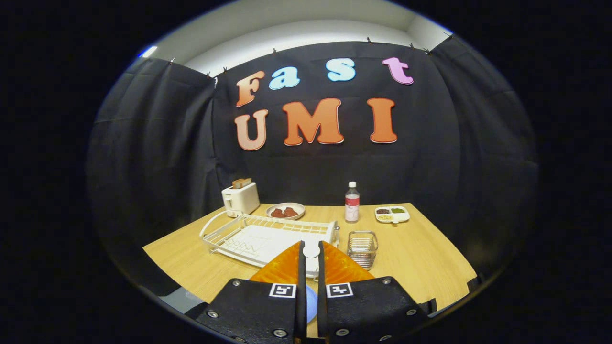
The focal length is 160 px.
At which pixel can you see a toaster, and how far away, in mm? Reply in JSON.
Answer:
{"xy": [240, 198], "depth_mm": 690}

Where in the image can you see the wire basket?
(362, 248)

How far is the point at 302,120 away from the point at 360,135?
33.8 cm

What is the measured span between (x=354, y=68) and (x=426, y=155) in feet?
2.363

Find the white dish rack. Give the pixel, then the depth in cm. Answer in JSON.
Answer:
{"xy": [267, 236], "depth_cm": 52.5}

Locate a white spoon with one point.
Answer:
[311,250]

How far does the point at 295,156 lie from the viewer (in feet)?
2.945

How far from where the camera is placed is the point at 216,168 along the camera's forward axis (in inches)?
41.47

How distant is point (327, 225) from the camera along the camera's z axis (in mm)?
484

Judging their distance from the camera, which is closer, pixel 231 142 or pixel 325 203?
pixel 325 203

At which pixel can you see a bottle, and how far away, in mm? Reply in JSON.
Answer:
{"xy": [352, 202], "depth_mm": 589}

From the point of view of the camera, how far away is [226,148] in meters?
1.023

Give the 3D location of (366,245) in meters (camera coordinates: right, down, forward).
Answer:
(0.168, 0.234, 0.410)

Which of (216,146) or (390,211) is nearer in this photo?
(390,211)

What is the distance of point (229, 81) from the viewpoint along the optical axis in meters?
0.898

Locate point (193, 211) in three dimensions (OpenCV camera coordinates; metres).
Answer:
(-0.857, 0.282, 0.886)

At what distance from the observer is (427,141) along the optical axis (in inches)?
26.59

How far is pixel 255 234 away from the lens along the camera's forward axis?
1.763 feet

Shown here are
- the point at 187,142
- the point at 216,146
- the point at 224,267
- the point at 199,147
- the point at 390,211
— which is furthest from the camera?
the point at 216,146

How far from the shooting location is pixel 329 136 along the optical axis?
0.821 m

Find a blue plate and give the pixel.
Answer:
[311, 302]

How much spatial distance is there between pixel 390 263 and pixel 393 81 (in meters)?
0.998

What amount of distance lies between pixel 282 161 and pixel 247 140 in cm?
31.0
